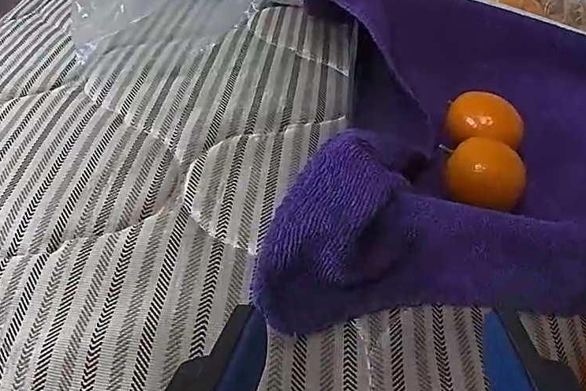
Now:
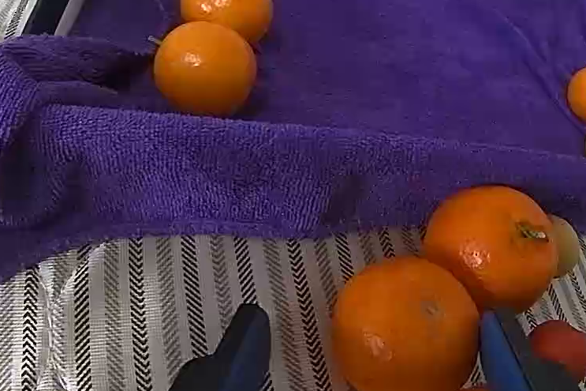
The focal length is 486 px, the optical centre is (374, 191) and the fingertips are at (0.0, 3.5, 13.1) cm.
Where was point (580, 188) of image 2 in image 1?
out of view
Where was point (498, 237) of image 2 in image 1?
out of view
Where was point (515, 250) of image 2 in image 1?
out of view
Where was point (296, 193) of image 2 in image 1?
[561, 276]
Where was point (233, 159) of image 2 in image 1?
[519, 247]
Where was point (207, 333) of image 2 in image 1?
[496, 383]
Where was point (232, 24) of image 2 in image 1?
[500, 139]
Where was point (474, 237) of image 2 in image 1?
out of view
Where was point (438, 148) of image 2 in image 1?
out of view
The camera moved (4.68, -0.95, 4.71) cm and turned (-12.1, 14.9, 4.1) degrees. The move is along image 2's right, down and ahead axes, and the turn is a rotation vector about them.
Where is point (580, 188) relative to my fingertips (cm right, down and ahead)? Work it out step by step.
In image 1: out of view, so can't triangulate
Depth by eye ≈ 16.8 cm
Right of the camera ≈ 7.6 cm
Down from the camera ≈ -0.1 cm
From the fingertips = (right, down, depth) − fingertips = (7.6, -0.1, 16.8) − (0.0, 3.5, 13.1) = (7.6, -3.6, 3.7) cm
Between the fingers? no
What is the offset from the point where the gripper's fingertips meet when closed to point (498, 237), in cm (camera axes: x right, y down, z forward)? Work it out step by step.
In image 1: out of view, so can't triangulate
Depth by eye ≈ 13.2 cm
Right of the camera = (x − centre x) × depth ÷ focal length = (498 − 374) × 13.2 ÷ 486 = 3.4 cm
Down from the camera = (y − centre y) × depth ÷ focal length = (237 − 191) × 13.2 ÷ 486 = 1.2 cm
From the fingertips = (right, down, depth) − fingertips = (3.4, 1.2, 13.2) − (0.0, 3.5, 13.1) = (3.4, -2.3, 0.1) cm
Between the fingers? no
